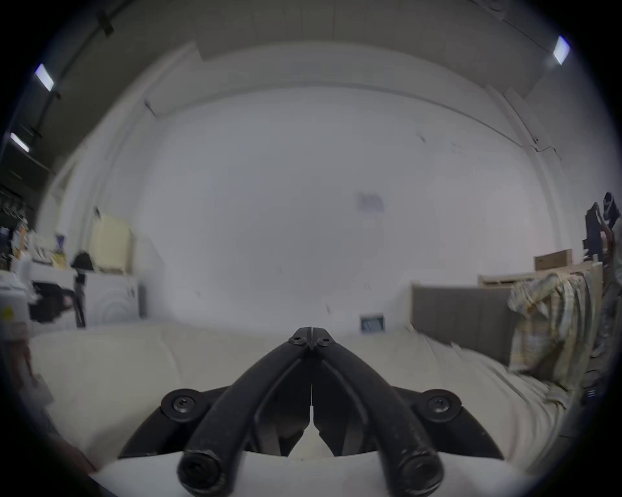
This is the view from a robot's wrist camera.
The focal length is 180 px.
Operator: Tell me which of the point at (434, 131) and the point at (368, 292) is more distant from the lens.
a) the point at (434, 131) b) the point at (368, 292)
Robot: a) the point at (434, 131)
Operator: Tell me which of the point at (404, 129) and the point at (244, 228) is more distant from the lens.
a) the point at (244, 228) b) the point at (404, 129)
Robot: b) the point at (404, 129)
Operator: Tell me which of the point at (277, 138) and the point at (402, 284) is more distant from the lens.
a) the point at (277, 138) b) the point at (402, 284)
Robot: a) the point at (277, 138)
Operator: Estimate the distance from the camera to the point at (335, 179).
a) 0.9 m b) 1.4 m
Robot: b) 1.4 m
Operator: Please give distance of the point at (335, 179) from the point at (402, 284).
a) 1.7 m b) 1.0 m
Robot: b) 1.0 m
